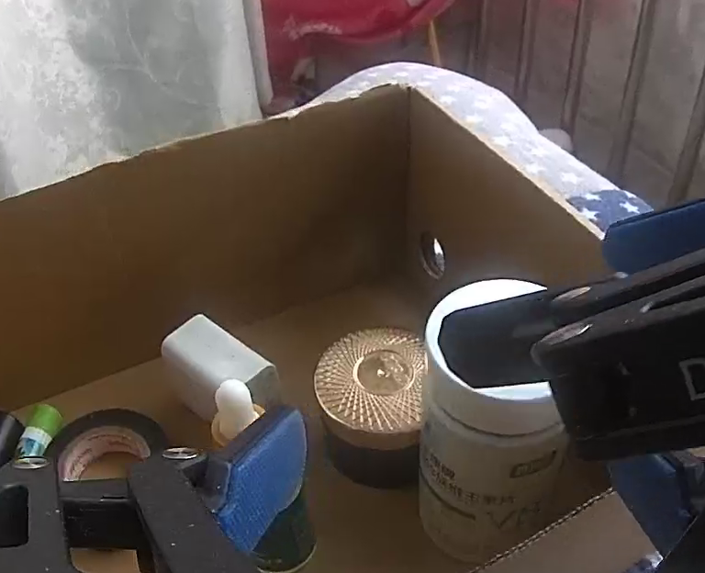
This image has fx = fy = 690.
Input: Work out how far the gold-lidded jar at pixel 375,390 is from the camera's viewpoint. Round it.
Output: 28 centimeters
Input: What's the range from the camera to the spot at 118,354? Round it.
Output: 33 centimeters
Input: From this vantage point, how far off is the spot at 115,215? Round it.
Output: 28 centimeters
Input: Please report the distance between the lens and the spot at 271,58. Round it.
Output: 139 centimeters
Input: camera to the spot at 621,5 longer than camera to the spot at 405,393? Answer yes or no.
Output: yes
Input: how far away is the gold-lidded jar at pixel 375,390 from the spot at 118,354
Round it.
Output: 13 centimeters
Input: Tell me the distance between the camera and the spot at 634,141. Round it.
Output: 121 centimeters
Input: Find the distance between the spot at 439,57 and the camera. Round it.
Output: 141 centimeters
